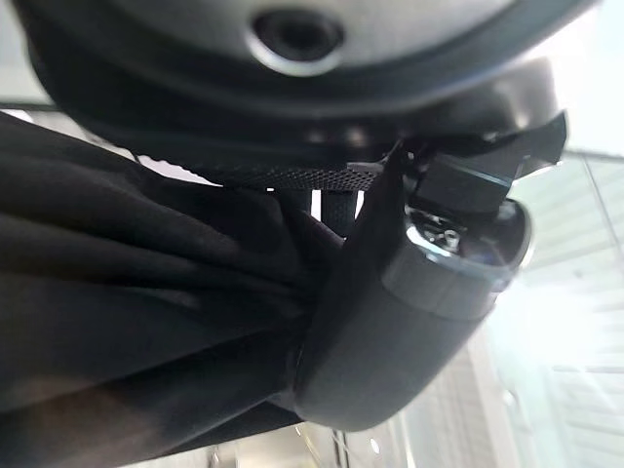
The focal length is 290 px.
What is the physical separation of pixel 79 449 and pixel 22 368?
2.3cm

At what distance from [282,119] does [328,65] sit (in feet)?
0.04

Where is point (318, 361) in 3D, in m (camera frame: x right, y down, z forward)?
(-0.002, 0.032, 0.081)

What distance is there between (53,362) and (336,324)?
6.7 centimetres

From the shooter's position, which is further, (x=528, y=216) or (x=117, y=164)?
(x=117, y=164)

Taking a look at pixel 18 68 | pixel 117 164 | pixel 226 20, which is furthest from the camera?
pixel 18 68

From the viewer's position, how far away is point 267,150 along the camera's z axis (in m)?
0.06

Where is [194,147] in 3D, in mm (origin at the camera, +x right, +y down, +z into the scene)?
(-28, -21, 64)

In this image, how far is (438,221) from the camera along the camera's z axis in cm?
6.1

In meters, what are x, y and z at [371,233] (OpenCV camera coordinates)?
(0.010, -0.003, 0.065)

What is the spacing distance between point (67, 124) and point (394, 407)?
218mm

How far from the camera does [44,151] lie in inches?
3.28

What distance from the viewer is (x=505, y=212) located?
0.07 m

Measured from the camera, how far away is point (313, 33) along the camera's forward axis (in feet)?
0.14

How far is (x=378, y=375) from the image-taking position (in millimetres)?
77

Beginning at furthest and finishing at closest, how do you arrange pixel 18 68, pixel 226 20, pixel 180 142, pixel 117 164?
pixel 18 68
pixel 117 164
pixel 180 142
pixel 226 20

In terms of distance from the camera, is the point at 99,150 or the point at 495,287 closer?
the point at 495,287

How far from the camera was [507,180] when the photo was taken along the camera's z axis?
59 mm

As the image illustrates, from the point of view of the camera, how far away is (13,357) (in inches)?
2.48

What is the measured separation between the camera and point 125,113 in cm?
5.6

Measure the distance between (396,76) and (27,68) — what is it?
0.19 m

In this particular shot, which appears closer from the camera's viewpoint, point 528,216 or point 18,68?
point 528,216

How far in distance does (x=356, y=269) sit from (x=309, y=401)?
0.04 meters
